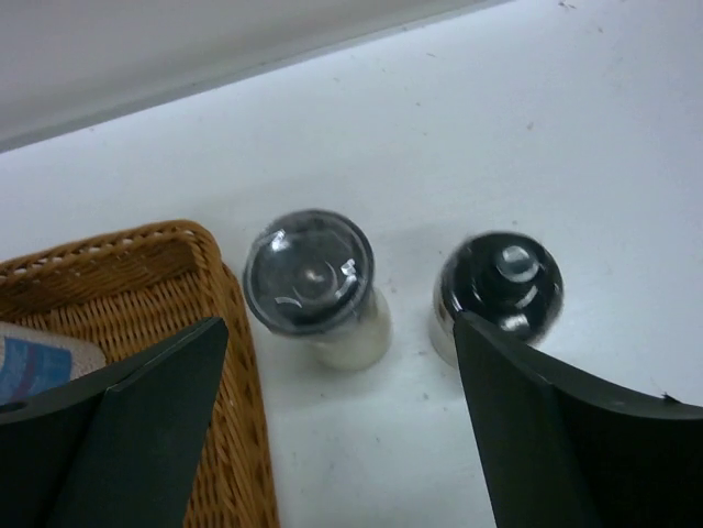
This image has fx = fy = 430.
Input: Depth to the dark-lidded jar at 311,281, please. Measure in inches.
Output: 7.7
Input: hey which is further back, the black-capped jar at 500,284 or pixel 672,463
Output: black-capped jar at 500,284
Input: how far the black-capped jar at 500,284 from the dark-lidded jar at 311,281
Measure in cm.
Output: 8.3
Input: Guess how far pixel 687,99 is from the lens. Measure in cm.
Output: 34.6
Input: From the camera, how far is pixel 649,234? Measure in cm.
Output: 31.2
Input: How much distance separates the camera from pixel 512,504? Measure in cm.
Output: 9.7
